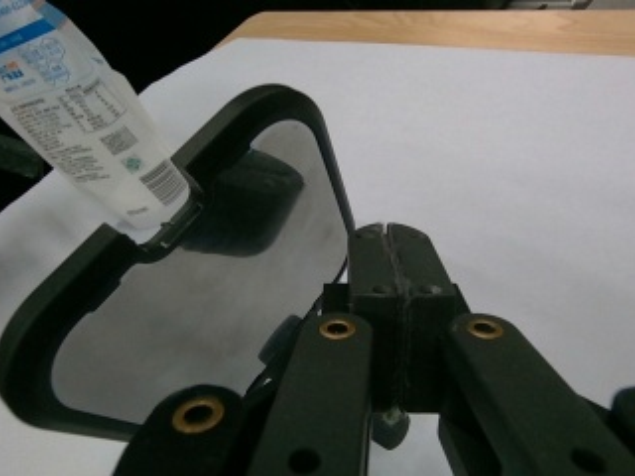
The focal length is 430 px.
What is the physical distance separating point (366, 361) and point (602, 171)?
219 millimetres

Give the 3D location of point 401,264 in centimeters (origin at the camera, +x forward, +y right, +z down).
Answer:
(8.8, 1.7, 0.6)

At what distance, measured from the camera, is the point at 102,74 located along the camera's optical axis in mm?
285

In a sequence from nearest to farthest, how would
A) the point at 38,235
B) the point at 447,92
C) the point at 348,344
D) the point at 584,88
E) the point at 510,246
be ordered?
the point at 348,344, the point at 510,246, the point at 584,88, the point at 447,92, the point at 38,235

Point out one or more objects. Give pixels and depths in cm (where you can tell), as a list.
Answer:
- lid (179,288)
- pouch (60,110): 29.7 cm

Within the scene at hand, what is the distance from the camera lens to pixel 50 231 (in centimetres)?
43.6

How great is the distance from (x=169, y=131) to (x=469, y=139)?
320 mm

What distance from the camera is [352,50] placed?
1.359 feet

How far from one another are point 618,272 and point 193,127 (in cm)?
39.2

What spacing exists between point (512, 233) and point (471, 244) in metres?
0.02

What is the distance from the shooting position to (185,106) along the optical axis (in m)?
0.49

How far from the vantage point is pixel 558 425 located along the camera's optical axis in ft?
0.16

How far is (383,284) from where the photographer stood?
0.265ft

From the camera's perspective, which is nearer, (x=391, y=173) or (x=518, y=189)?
(x=518, y=189)

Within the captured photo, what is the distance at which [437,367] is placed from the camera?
77 mm

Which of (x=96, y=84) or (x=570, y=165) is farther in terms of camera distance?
(x=96, y=84)

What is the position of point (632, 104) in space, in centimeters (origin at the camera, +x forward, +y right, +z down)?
(23.8, 18.4, -7.9)

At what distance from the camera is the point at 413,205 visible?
261mm
